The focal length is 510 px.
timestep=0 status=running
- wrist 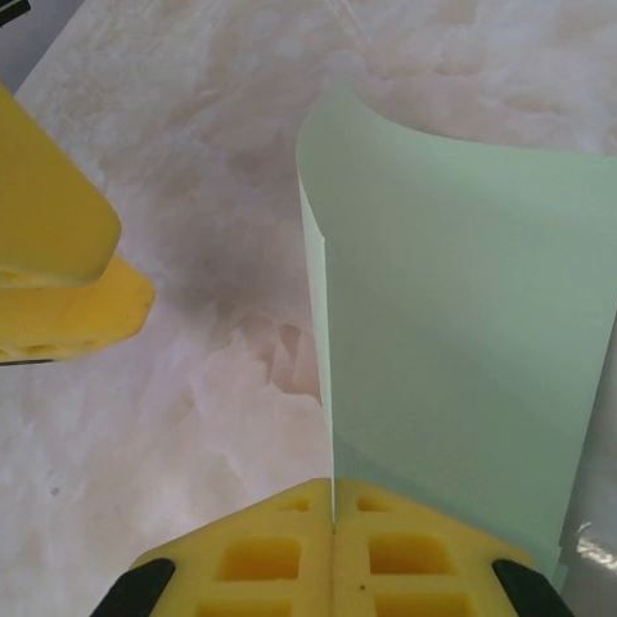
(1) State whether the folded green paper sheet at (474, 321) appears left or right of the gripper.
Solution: right
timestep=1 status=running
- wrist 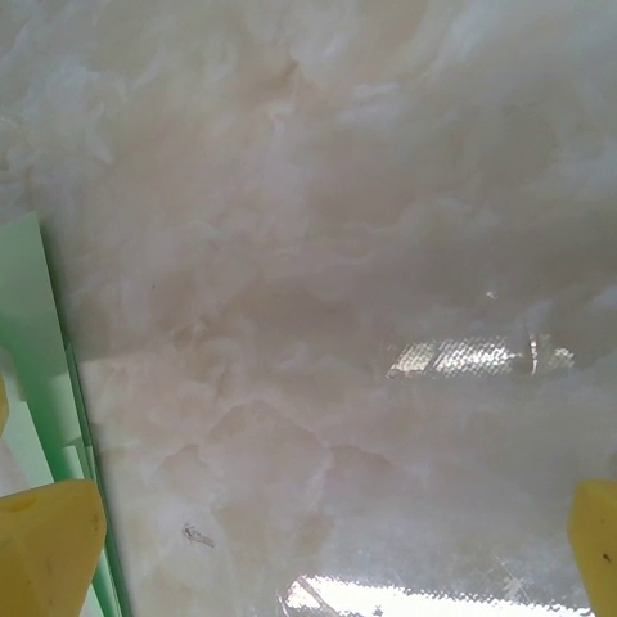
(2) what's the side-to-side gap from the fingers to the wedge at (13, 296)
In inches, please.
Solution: 5.5 to the left
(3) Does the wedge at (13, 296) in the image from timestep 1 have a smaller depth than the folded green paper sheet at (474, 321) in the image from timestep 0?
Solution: No
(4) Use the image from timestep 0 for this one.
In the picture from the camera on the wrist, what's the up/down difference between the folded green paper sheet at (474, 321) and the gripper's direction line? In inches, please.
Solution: 0.5 up
